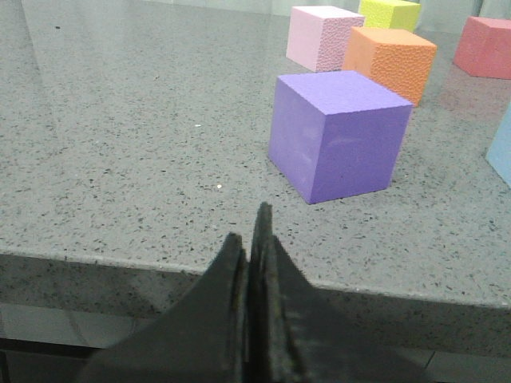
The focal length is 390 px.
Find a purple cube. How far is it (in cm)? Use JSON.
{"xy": [335, 132], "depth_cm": 21.3}
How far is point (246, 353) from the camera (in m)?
0.10
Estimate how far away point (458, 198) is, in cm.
25.5
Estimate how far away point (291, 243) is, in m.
0.20
